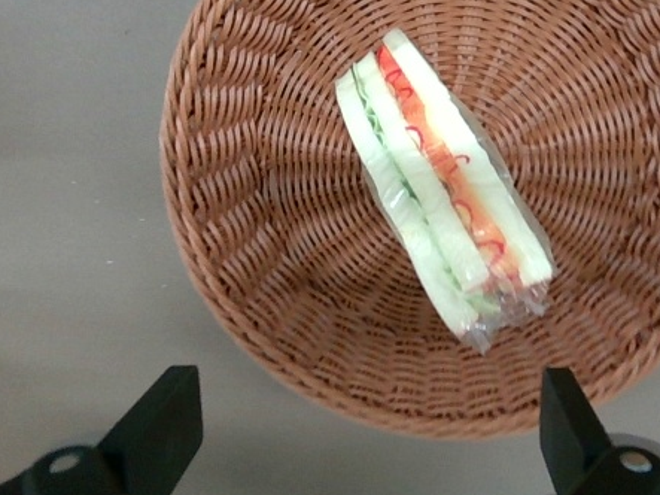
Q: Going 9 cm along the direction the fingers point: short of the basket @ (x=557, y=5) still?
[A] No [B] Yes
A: B
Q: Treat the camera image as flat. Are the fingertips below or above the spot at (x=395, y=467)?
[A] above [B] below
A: A
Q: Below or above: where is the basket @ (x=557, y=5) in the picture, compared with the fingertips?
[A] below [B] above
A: B
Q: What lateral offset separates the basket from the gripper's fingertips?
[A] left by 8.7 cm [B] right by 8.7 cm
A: B
